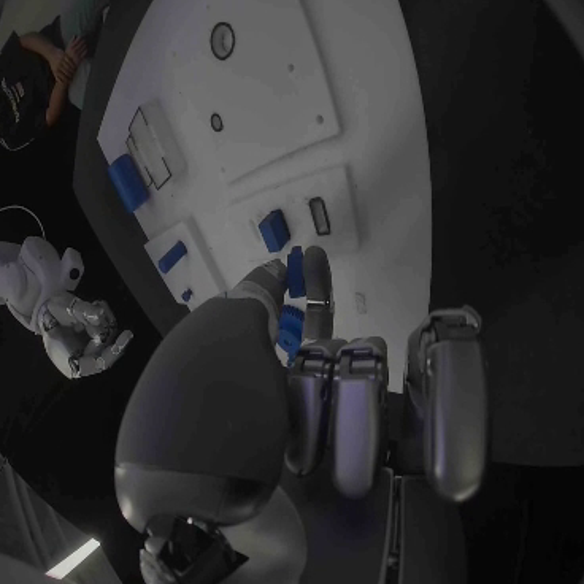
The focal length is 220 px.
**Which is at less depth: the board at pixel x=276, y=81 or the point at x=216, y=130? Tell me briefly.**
The board at pixel x=276, y=81.

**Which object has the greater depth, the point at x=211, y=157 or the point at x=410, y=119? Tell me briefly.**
That's the point at x=211, y=157.

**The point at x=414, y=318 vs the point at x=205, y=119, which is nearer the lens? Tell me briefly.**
That's the point at x=205, y=119.

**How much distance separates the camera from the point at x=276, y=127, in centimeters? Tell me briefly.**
The depth is 13.0 centimetres.

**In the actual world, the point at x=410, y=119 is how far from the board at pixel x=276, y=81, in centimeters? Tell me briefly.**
Roughly 8.2 centimetres.

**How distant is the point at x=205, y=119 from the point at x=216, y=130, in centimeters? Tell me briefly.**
~1.3 centimetres

